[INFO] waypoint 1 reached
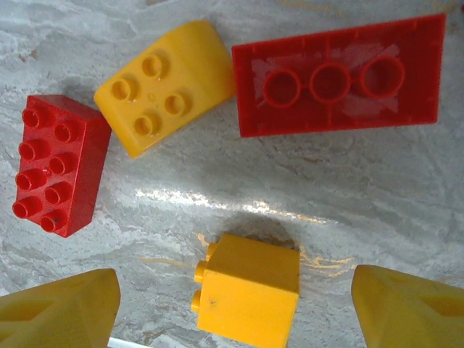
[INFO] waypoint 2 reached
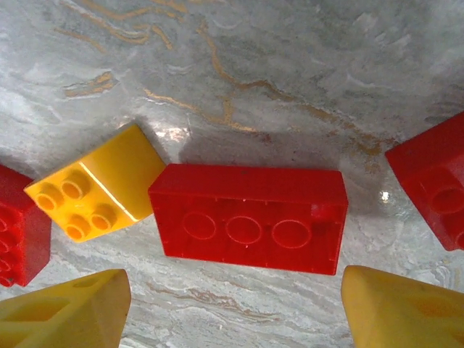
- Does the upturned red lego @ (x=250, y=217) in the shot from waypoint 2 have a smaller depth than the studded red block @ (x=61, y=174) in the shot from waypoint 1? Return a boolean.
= True
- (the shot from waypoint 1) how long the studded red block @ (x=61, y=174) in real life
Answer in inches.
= 2.6
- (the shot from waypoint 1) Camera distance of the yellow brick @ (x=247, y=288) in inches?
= 4.4
